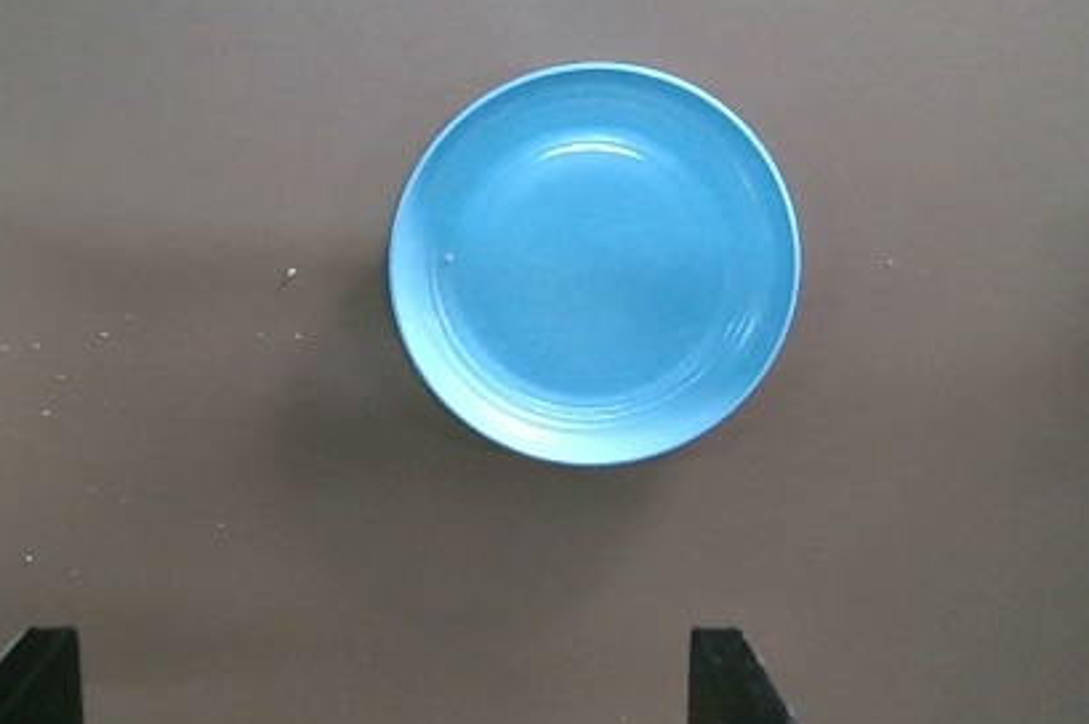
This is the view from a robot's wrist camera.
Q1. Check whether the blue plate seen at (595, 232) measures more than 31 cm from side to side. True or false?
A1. False.

